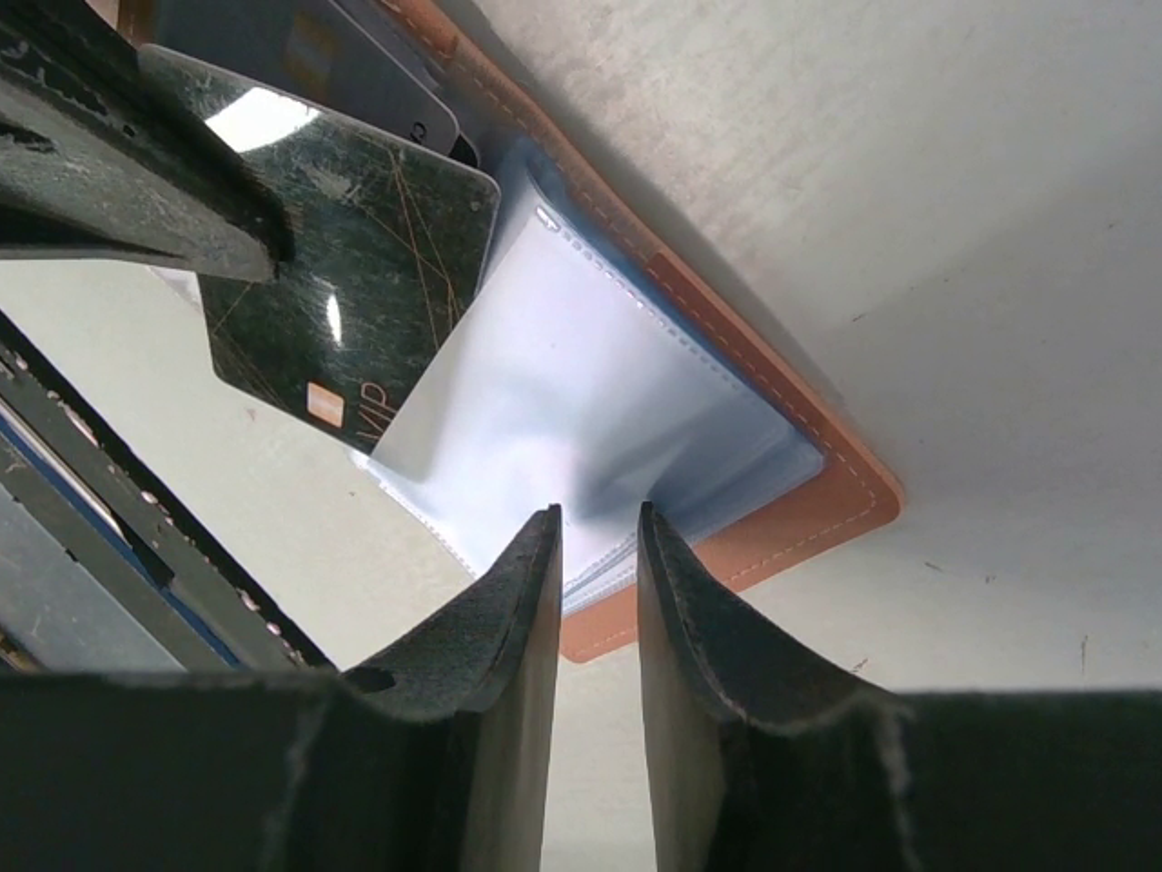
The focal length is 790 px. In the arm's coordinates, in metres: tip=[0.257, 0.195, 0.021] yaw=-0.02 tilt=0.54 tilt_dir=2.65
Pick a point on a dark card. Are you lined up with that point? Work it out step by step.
Dark card: pixel (329, 335)
Going straight down, the gripper lands at: (605, 514)
Offset right in the image ≈ -0.056 m
Offset up in the image ≈ 0.029 m
Image right, in the arm's axes = (cos(yaw), sin(yaw)) = (cos(-0.02), sin(-0.02)) = (1.000, -0.020)
Image up, in the arm's axes = (-sin(yaw), cos(yaw)) = (0.020, 1.000)
Move = offset right × image right + offset up × image up = -0.056 × (1.000, -0.020) + 0.029 × (0.020, 1.000) = (-0.055, 0.030) m
New position = tip + move = (0.257, 0.195) + (-0.055, 0.030) = (0.202, 0.225) m
Distance to move = √((-0.055)² + 0.030²) = 0.063 m
Lined up (within 0.02 m)? 0.063 ≥ 0.02, so no
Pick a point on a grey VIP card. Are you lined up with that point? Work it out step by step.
Grey VIP card: pixel (291, 44)
Going straight down, the gripper lands at: (605, 514)
Offset right in the image ≈ -0.057 m
Offset up in the image ≈ 0.078 m
Image right, in the arm's axes = (cos(yaw), sin(yaw)) = (cos(-0.02), sin(-0.02)) = (1.000, -0.020)
Image up, in the arm's axes = (-sin(yaw), cos(yaw)) = (0.020, 1.000)
Move = offset right × image right + offset up × image up = -0.057 × (1.000, -0.020) + 0.078 × (0.020, 1.000) = (-0.055, 0.079) m
New position = tip + move = (0.257, 0.195) + (-0.055, 0.079) = (0.202, 0.274) m
Distance to move = √((-0.055)² + 0.079²) = 0.096 m
Lined up (within 0.02 m)? 0.096 ≥ 0.02, so no
